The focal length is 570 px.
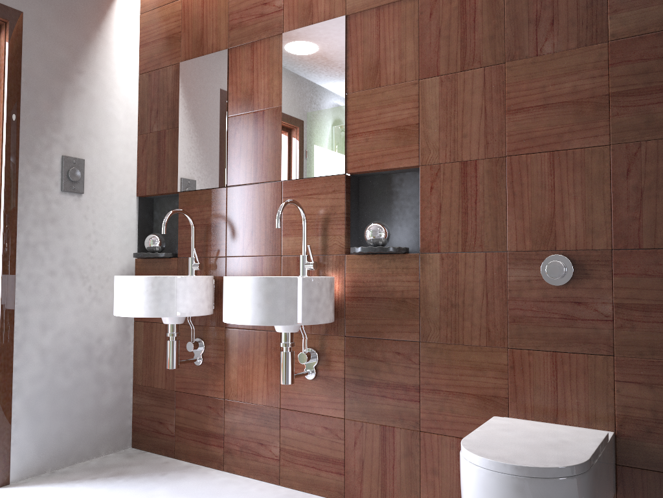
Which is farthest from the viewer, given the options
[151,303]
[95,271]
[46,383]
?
[95,271]

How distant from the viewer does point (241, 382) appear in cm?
252

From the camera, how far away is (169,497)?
7.39 feet

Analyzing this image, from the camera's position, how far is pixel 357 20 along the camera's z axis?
7.43ft

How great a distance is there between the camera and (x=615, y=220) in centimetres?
172

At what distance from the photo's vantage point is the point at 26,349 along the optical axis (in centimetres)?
246

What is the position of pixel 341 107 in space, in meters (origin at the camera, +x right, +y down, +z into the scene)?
(0.04, -0.56, 2.28)

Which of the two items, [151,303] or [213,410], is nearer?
[151,303]

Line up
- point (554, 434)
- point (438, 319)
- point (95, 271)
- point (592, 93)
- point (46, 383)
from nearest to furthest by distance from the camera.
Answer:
point (554, 434)
point (592, 93)
point (438, 319)
point (46, 383)
point (95, 271)

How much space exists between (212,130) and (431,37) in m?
1.10

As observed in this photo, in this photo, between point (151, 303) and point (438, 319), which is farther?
point (151, 303)

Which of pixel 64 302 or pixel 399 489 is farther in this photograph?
pixel 64 302

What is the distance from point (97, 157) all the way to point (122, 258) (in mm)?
506

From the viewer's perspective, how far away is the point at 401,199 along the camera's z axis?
226cm

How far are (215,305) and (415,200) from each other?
1.04 meters

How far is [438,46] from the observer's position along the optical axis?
207 cm

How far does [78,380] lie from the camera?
8.71ft

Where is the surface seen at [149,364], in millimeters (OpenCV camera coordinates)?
(-900, 569, 2844)

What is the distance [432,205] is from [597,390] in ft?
2.62

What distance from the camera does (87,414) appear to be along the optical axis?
2.69m

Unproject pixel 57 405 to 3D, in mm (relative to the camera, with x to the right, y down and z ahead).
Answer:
(-1225, 700, 2572)

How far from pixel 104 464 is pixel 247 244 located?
48.0 inches

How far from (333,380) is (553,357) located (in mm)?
844
